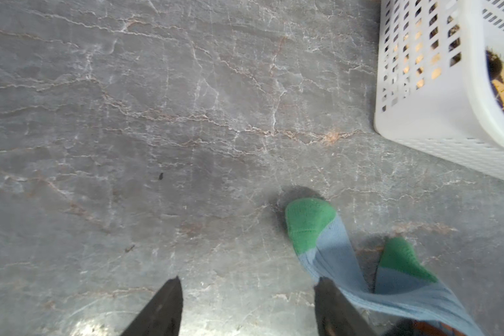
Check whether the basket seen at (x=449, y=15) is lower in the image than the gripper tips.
No.
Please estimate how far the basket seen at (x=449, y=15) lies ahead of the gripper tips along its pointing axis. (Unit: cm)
Along the gripper's pointing direction, the basket seen at (x=449, y=15) lies ahead of the fingertips by 12 centimetres.
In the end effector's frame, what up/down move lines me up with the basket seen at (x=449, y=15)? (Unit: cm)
The TCP, moving up or down in the end effector's frame to center on the basket seen at (x=449, y=15), needs to go 11 centimetres up.
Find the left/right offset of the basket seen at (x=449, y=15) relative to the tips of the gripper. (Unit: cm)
Centering the tool tip on the basket seen at (x=449, y=15) calls for a sideways translation of 15 centimetres right.
